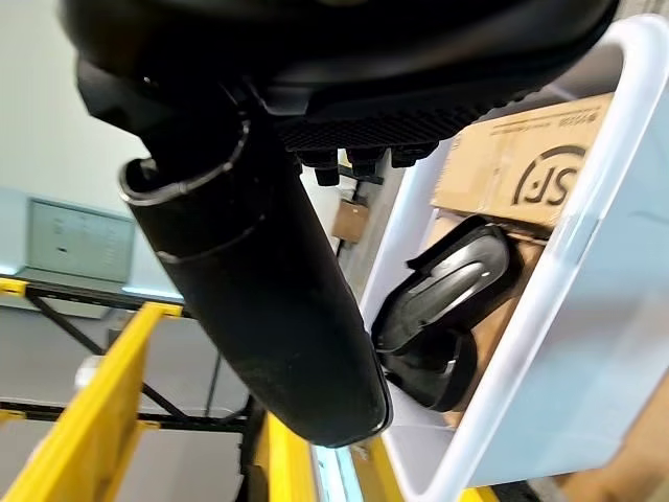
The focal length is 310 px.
closer one (point (x=447, y=258), point (x=553, y=138)) = point (x=553, y=138)
closer one (point (x=635, y=437), point (x=343, y=423)) = point (x=343, y=423)
closer one (point (x=541, y=212), point (x=48, y=447)) = point (x=541, y=212)
point (x=482, y=347) distance from lens = 433 mm
